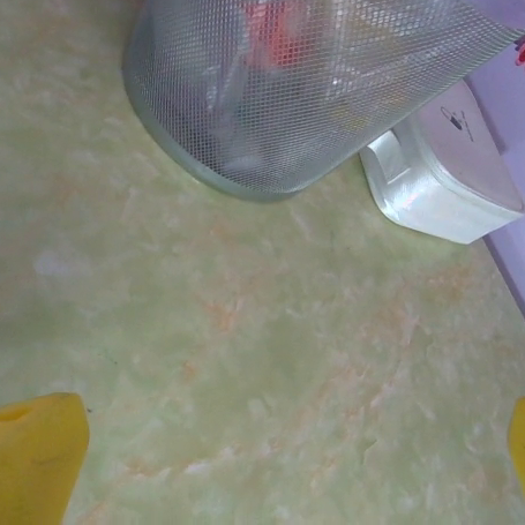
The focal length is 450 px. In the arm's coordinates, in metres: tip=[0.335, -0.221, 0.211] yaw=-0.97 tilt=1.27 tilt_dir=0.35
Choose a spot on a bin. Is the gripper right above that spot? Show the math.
Bin: at (304, 75)
Spot straight below the gripper: (49, 502)
Error right in the picture ~ 0.047 m
Error up in the picture ~ 0.243 m
Picture right, in the arm's axes = (cos(yaw), sin(yaw)) = (cos(-0.97), sin(-0.97)) = (0.565, -0.825)
Picture up, in the arm's axes = (-sin(yaw), cos(yaw)) = (0.825, 0.565)
Move = error right * picture right + error up * picture up = 0.047 * (0.565, -0.825) + 0.243 * (0.825, 0.565) = (0.227, 0.099) m
New position = tip + move = (0.335, -0.221) + (0.227, 0.099) = (0.562, -0.122) m
Distance to move = sqrt(0.227**2 + 0.099**2) = 0.248 m
Lined up (within 0.02 m)? 0.248 >= 0.02, so no
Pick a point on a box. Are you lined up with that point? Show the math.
Box: at (436, 179)
Spot straight below the gripper: (49, 502)
Error right in the picture ~ 0.269 m
Error up in the picture ~ 0.331 m
Picture right, in the arm's axes = (cos(yaw), sin(yaw)) = (cos(-0.97), sin(-0.97)) = (0.565, -0.825)
Picture up, in the arm's axes = (-sin(yaw), cos(yaw)) = (0.825, 0.565)
Move = error right * picture right + error up * picture up = 0.269 * (0.565, -0.825) + 0.331 * (0.825, 0.565) = (0.425, -0.035) m
New position = tip + move = (0.335, -0.221) + (0.425, -0.035) = (0.760, -0.256) m
Distance to move = sqrt(0.425**2 + (-0.035)**2) = 0.426 m
Lined up (within 0.02 m)? 0.426 >= 0.02, so no
